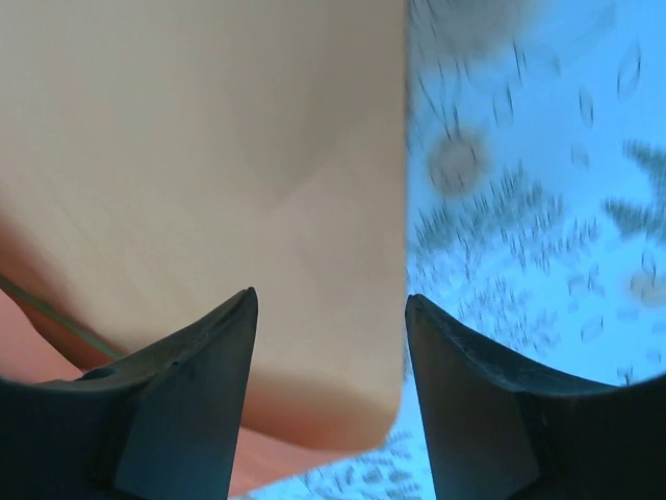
<question>Pushing the thin green stem at (47,307) leftward: does that bring it nearer the image centre?</question>
<answer>no</answer>
<question>Is the thin green stem at (47,307) less or more of a hazard to an arm working on the left side of the view than to one on the right?</question>
<answer>more</answer>
<question>To push the paper at (208,135) off the nearer of the photo's left and right edges, which side of it do I poke, right or left?</question>
<answer>right</answer>
